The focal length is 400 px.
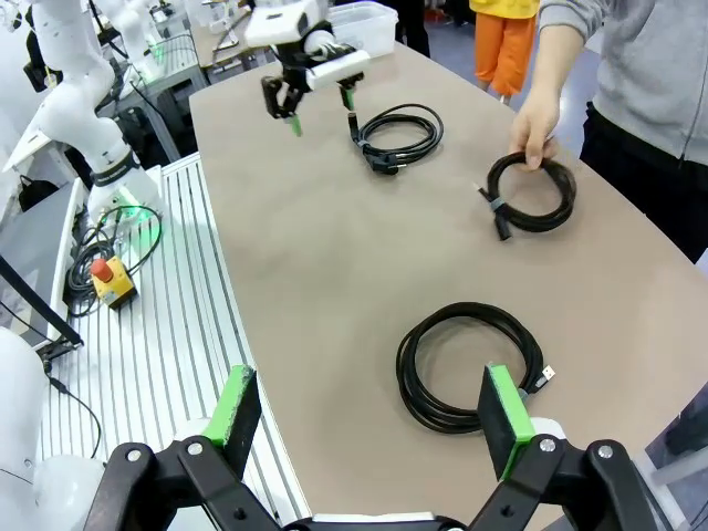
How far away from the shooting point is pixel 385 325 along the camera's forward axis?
46.3cm

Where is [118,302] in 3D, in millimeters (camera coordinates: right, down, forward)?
(-499, 63, 738)

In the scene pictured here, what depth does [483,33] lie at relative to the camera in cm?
169.4

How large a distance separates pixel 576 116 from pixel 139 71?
8.256 ft

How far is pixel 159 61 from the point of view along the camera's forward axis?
5.951 feet

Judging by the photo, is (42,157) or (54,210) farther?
(42,157)

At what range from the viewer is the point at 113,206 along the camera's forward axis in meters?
0.861

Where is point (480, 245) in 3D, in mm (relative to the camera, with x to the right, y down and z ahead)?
(166, -37, 515)

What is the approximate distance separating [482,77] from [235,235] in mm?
1871

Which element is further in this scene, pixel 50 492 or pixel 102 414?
pixel 102 414

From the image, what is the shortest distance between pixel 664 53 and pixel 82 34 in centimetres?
107.8

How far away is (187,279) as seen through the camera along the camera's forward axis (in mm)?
758

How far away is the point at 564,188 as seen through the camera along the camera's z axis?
0.522m

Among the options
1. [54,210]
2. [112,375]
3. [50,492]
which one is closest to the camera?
[50,492]

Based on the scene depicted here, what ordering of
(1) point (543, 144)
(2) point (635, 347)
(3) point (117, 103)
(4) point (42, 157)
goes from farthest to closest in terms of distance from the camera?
(4) point (42, 157), (3) point (117, 103), (1) point (543, 144), (2) point (635, 347)

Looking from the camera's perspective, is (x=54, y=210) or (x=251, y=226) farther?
(x=54, y=210)

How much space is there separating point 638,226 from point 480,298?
0.293 m

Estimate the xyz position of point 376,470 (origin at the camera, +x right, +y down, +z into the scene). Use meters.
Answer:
(0.020, 0.196, 0.361)

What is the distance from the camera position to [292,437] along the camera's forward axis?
395 mm

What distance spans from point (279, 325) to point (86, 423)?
1.517 feet

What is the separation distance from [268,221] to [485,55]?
178.9 centimetres

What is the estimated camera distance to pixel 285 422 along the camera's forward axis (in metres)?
0.406

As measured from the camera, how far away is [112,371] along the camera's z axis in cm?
64.6
